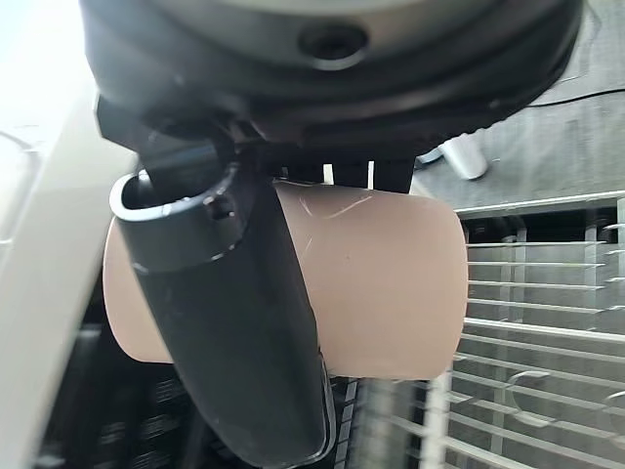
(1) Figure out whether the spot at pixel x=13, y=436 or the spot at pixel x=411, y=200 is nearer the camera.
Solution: the spot at pixel x=411, y=200
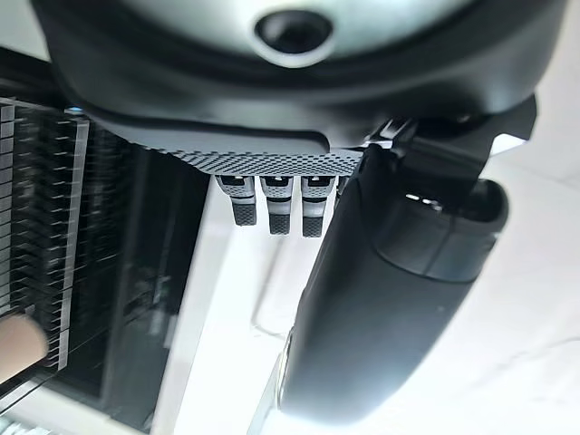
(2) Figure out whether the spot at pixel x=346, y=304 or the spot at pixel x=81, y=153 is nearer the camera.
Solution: the spot at pixel x=346, y=304
